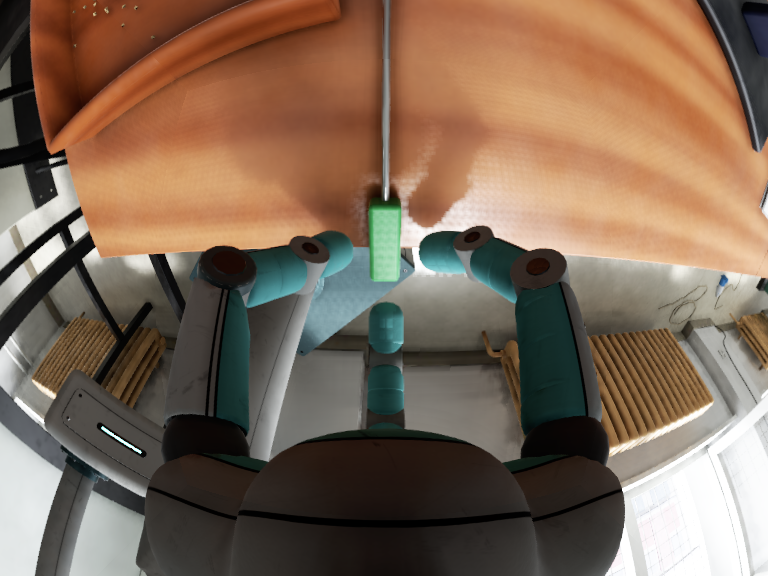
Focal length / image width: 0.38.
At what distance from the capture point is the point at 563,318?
0.072m

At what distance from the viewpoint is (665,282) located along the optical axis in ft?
3.593

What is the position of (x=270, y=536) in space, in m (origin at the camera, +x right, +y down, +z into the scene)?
(-0.012, 0.026, 0.021)

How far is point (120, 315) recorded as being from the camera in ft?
4.237

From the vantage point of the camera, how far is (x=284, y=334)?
0.514m

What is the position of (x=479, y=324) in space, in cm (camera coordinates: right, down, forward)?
(43.1, 16.5, 125.8)

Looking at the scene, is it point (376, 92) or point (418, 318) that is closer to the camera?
point (376, 92)

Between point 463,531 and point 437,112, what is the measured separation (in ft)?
0.525

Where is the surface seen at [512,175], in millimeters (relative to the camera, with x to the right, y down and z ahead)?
(75, -65, 149)

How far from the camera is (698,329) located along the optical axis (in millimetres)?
1226

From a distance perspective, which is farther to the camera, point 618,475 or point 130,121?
point 618,475

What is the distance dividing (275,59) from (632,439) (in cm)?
135.8

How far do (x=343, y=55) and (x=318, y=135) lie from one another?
0.046 metres

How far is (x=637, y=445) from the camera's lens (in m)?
0.766

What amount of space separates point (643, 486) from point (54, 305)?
4.263 metres

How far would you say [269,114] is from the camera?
5.10 inches

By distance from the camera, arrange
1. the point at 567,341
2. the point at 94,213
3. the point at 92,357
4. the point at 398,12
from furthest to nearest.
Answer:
1. the point at 92,357
2. the point at 94,213
3. the point at 398,12
4. the point at 567,341

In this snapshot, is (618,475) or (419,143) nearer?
(419,143)

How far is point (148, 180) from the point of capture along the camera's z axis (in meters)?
0.145

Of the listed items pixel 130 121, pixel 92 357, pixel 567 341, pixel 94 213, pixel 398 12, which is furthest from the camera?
pixel 92 357

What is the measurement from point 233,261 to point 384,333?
0.101 meters

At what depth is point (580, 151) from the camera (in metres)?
0.135

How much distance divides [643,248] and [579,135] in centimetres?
12.2
